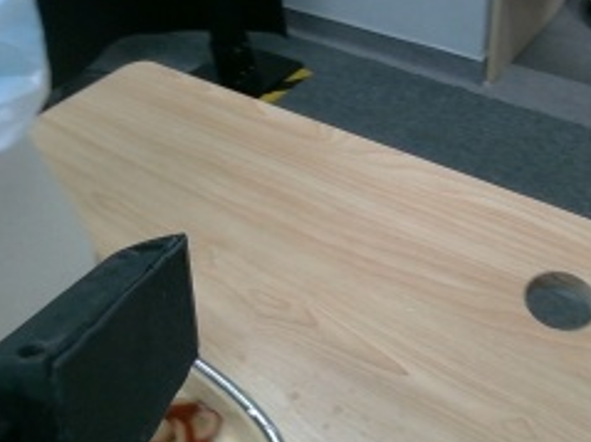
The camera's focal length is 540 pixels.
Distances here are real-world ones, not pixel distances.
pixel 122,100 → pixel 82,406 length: 59.2 centimeters
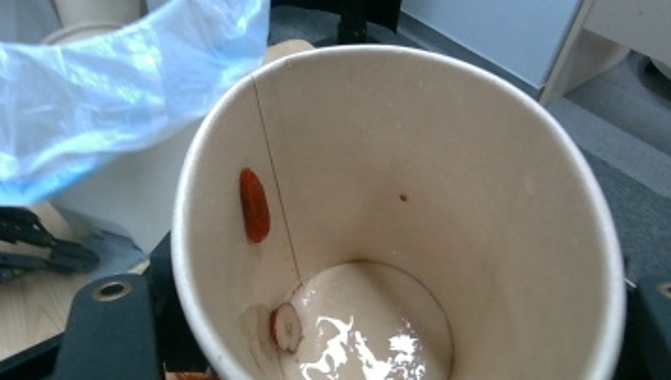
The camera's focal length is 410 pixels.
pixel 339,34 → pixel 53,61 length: 162.0 centimeters
